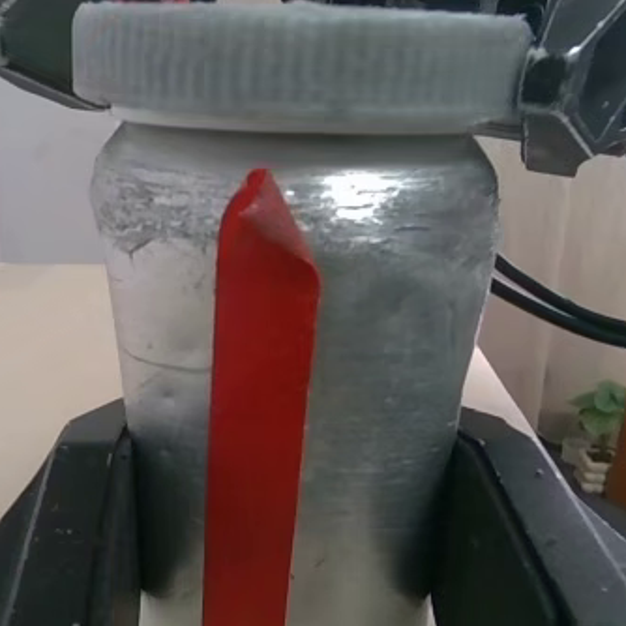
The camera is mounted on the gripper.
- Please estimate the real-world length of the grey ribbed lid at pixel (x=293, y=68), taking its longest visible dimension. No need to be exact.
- 40 mm
